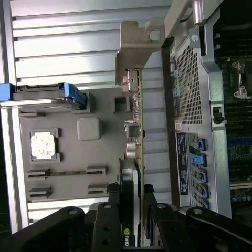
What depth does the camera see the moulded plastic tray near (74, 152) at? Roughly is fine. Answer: Looks like 16 in.
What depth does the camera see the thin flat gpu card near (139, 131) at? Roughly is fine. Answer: Looks like 6 in.
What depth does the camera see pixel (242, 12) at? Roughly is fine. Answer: Looks like 13 in.
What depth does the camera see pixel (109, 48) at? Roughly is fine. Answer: Looks like 16 in.
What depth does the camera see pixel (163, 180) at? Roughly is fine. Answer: Looks like 16 in.
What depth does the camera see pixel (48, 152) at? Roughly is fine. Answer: Looks like 15 in.
